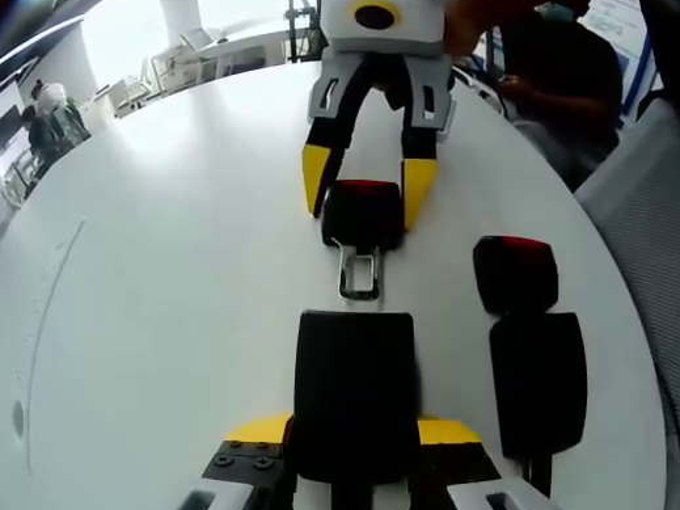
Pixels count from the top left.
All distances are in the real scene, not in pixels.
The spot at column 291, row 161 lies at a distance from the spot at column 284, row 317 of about 15 centimeters.
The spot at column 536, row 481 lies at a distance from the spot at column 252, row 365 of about 17 centimeters.
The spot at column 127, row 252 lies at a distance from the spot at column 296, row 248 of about 16 centimeters.
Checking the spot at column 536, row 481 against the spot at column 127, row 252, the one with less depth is the spot at column 536, row 481.
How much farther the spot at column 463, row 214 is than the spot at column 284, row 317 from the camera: 4 centimeters.
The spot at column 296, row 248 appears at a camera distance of 18 centimeters.
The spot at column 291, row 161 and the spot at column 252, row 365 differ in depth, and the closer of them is the spot at column 252, row 365.
